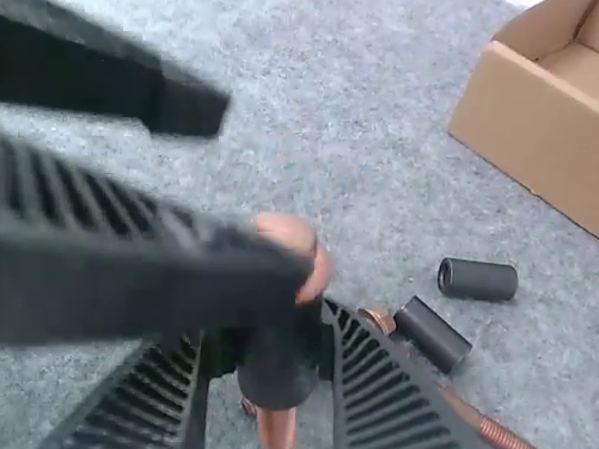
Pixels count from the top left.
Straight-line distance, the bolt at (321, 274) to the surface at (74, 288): 4.8cm.
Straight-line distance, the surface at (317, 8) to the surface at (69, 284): 38.9cm.
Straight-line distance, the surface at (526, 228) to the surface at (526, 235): 0.5cm.
